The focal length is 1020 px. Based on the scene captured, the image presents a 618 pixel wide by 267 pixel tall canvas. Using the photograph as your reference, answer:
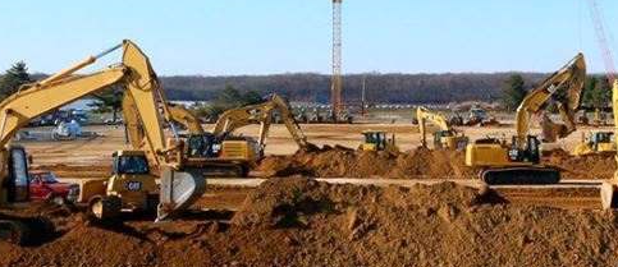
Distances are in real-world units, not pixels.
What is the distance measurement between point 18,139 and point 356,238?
57.8 m

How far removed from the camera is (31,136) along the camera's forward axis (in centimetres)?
7755

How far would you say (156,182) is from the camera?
91.9 ft

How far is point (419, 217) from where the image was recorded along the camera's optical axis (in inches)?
755

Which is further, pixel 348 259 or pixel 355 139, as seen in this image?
pixel 355 139

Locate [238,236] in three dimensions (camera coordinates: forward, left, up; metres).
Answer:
(19.32, 1.33, -1.96)

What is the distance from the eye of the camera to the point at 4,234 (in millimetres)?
20363

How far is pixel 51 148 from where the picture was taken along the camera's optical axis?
65.8 meters

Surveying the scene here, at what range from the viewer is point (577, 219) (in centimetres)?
1868

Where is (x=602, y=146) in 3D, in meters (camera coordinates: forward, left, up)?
(47.42, -13.73, -0.60)

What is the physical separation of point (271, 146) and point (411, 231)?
4902cm

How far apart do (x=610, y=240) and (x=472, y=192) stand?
10.1ft

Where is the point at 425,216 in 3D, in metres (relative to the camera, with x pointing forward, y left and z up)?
(19.22, -2.20, -1.57)

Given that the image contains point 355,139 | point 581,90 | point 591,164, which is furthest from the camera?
point 355,139

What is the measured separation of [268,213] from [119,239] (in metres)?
2.85

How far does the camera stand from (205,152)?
136 ft

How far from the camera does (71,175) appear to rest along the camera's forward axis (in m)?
44.5

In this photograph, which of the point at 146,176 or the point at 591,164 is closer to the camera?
the point at 146,176

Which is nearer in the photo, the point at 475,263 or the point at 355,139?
the point at 475,263

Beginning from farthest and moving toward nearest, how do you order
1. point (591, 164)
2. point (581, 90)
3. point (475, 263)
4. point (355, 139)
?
point (355, 139) > point (591, 164) > point (581, 90) > point (475, 263)

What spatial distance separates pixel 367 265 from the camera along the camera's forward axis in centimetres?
1817

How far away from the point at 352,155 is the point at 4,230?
80.4 feet

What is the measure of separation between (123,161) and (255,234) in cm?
675
